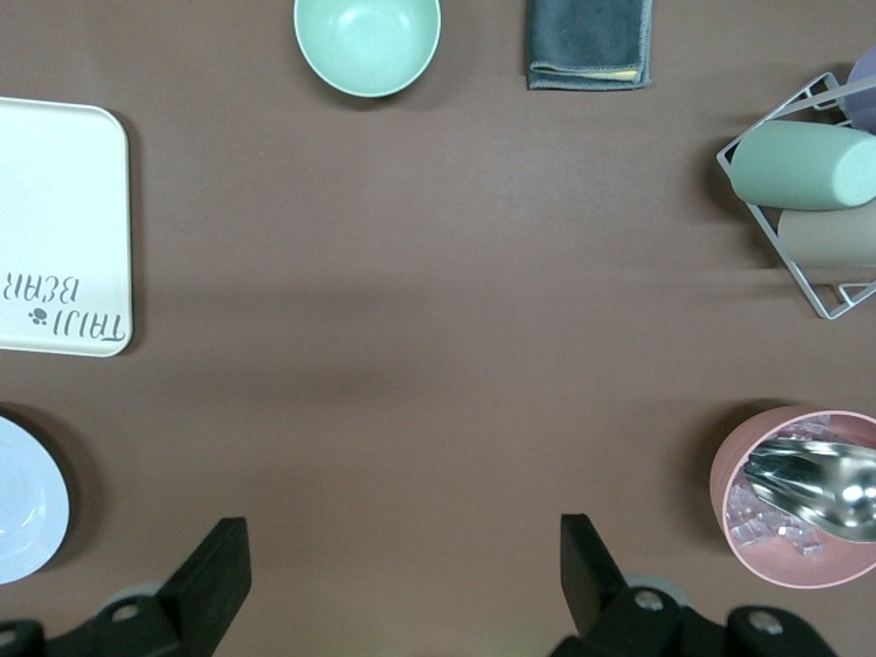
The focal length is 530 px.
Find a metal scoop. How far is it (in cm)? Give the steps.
Location: (821, 482)
Endpoints: (806, 522), (819, 439)
Size in the image = √((819 - 806)² + (522 - 439)²) = 84 px
True size ≈ 9.1 cm
Distance from the camera = focal length · true size / size in the image = 530 · 9.1 / 84 = 57.4 cm
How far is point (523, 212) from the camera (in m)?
0.565
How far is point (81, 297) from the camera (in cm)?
58.1
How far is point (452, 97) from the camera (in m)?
0.543
